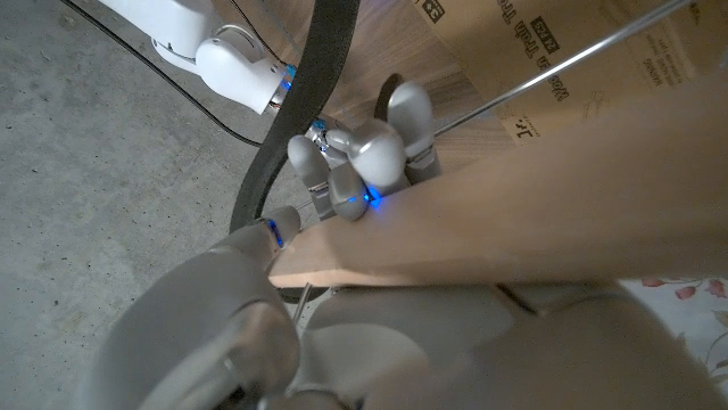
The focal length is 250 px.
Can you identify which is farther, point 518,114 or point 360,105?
point 360,105

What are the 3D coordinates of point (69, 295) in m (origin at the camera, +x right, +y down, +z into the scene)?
(-0.663, 0.177, 0.582)

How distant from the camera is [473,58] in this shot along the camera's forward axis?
0.27 meters

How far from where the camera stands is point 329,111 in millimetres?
692

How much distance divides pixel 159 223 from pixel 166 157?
6.18 inches

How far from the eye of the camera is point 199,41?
12.87 inches

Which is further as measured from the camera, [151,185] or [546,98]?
[151,185]

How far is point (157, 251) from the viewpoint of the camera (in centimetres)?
65.7

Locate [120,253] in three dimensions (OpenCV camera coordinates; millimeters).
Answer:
(-583, 94, 619)

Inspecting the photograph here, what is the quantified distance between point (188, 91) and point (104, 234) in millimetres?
376

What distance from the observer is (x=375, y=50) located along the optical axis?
43.0 centimetres

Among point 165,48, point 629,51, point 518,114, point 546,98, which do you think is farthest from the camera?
point 165,48

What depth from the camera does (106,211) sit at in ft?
1.96

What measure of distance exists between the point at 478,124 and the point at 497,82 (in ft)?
0.51

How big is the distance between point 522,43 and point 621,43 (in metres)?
0.07

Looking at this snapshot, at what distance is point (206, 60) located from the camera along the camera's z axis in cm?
33.4

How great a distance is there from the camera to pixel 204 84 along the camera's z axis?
2.201 ft

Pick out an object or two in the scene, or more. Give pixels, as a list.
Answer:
- block (512,216)
